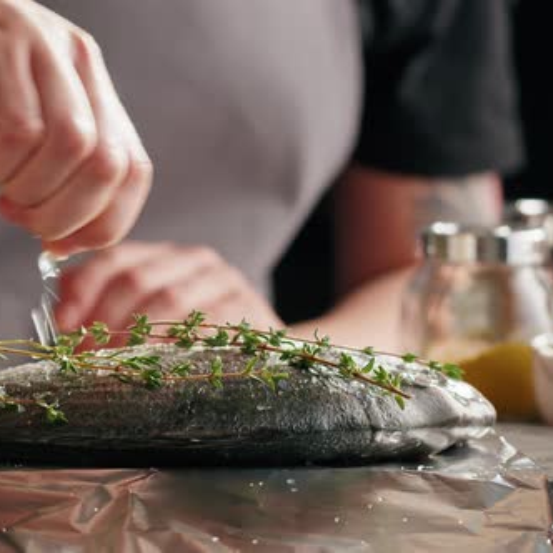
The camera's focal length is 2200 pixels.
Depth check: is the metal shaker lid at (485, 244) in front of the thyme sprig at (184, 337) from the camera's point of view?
nope

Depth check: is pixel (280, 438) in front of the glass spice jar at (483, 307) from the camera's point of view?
yep

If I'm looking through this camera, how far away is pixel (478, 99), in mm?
The camera is 1405 millimetres from pixel (478, 99).

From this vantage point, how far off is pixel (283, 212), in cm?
133.8 centimetres.

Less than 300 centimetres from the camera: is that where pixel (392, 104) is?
yep

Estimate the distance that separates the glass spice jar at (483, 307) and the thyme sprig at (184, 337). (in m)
The distance is about 0.240 metres.

